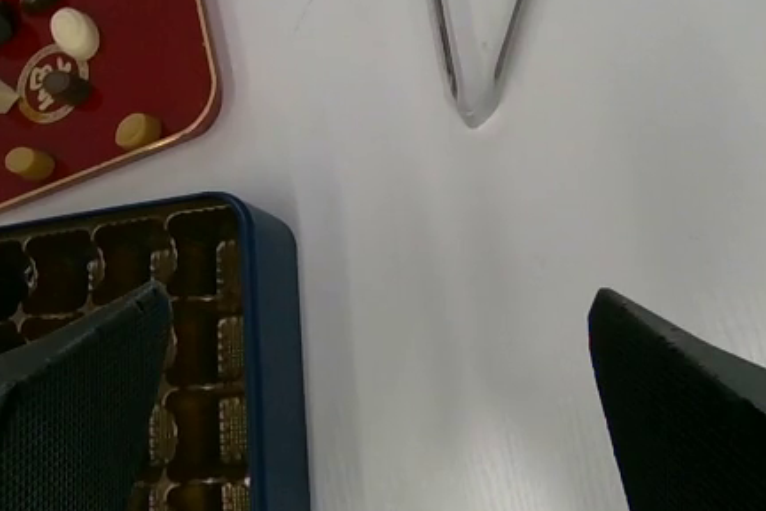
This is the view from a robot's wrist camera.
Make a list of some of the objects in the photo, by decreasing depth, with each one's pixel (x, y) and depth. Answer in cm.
- white chocolate: [73, 31]; 43.4 cm
- brown chocolate: [71, 89]; 42.7 cm

